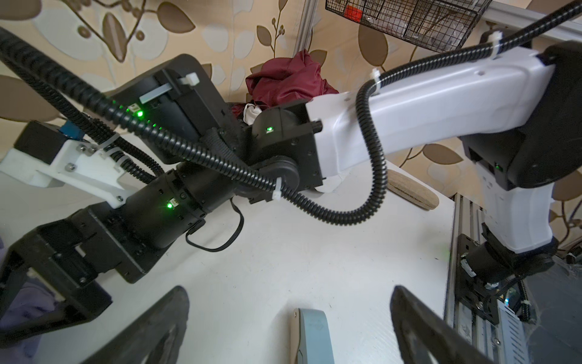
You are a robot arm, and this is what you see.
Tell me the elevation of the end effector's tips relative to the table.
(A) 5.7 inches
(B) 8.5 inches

B

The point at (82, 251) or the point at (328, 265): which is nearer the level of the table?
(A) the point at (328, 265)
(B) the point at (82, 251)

A

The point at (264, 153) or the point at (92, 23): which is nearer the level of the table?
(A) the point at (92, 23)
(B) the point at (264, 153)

A

